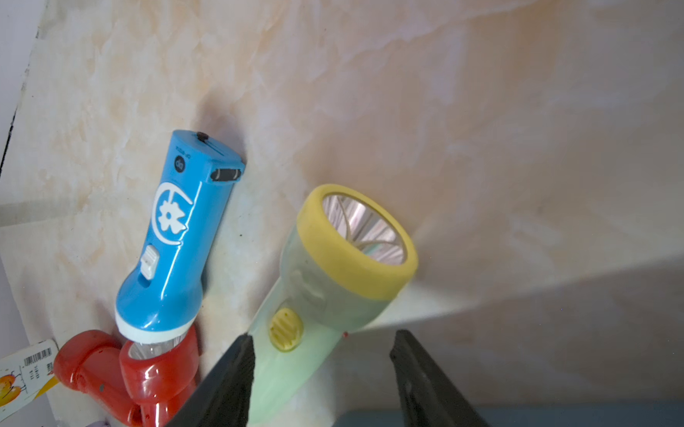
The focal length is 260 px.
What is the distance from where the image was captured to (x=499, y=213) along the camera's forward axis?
0.100 metres

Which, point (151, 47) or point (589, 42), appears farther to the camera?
point (151, 47)

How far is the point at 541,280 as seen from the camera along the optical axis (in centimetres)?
9.8

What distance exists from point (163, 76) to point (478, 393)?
0.809 feet

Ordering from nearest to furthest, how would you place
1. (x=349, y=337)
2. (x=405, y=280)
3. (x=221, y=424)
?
(x=221, y=424) → (x=405, y=280) → (x=349, y=337)

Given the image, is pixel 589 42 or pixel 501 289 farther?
pixel 501 289

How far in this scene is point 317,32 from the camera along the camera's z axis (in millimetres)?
116

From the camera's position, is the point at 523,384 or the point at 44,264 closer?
the point at 523,384

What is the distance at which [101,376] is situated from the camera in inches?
8.68

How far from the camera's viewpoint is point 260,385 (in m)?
0.117

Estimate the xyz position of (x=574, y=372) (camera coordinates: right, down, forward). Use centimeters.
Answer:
(8.1, 5.2, 10.0)

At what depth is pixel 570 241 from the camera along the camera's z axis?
93 mm

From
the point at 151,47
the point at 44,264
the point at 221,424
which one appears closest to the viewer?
the point at 221,424

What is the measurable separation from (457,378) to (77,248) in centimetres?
39.9

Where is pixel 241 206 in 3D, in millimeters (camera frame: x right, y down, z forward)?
(-63, -5, 156)

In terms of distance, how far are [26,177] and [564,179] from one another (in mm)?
570

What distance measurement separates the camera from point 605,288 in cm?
9.2

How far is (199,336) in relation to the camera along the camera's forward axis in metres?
0.199

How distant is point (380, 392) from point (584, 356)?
0.276 feet

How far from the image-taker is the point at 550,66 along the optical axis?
86mm

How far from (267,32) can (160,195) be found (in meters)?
0.101

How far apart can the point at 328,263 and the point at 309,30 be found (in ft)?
0.334

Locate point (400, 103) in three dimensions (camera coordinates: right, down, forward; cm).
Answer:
(2.4, -4.3, 10.7)
